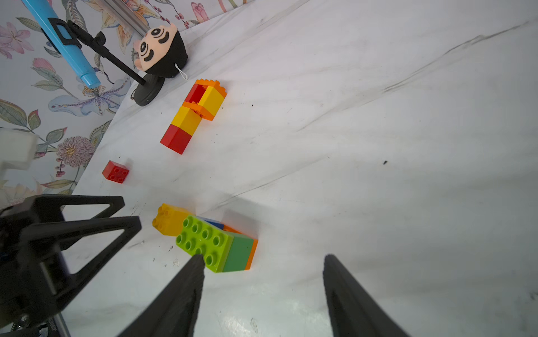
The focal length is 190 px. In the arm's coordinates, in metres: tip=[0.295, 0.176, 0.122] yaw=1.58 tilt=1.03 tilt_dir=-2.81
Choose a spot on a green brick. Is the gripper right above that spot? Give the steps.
Green brick: at (200, 239)
Where the gripper would land: (317, 269)
Offset right in the image: about -0.100 m
Offset up in the image: about 0.024 m
Image right, in the arm's axes = (cos(yaw), sin(yaw)) = (cos(1.58), sin(1.58)) = (-0.009, 1.000)
Image up, in the arm's axes = (-sin(yaw), cos(yaw)) = (-1.000, -0.009)
Move = offset right * image right + offset up * image up = -0.100 * (-0.009, 1.000) + 0.024 * (-1.000, -0.009) = (-0.023, -0.100) m
Goal = tip + move = (0.295, 0.176) + (-0.023, -0.100) = (0.272, 0.076) m
Distance to move = sqrt((-0.023)^2 + (-0.100)^2) = 0.103 m
Lined up (within 0.02 m)? 0.103 >= 0.02, so no
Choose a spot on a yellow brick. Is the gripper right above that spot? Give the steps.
Yellow brick: at (187, 120)
Where the gripper would land: (317, 269)
Offset right in the image: about -0.200 m
Offset up in the image: about 0.224 m
Image right, in the arm's axes = (cos(yaw), sin(yaw)) = (cos(1.58), sin(1.58)) = (-0.009, 1.000)
Image up, in the arm's axes = (-sin(yaw), cos(yaw)) = (-1.000, -0.009)
Move = offset right * image right + offset up * image up = -0.200 * (-0.009, 1.000) + 0.224 * (-1.000, -0.009) = (-0.222, -0.202) m
Goal = tip + move = (0.295, 0.176) + (-0.222, -0.202) = (0.073, -0.026) m
Distance to move = sqrt((-0.222)^2 + (-0.202)^2) = 0.300 m
Lined up (within 0.02 m)? 0.300 >= 0.02, so no
